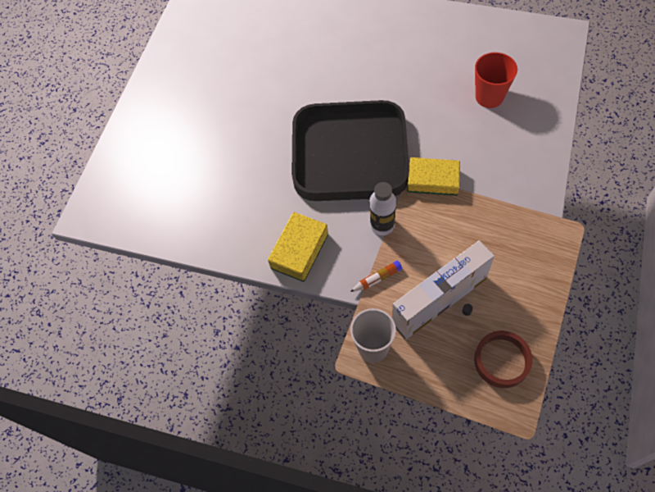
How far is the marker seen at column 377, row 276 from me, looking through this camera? About 119.9 cm
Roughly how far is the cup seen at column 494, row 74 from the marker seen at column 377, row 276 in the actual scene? About 50.1 cm
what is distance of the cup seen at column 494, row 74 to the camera About 136.6 cm
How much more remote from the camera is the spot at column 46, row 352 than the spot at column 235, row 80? About 43.0 cm
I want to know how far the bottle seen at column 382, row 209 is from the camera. About 117.3 cm
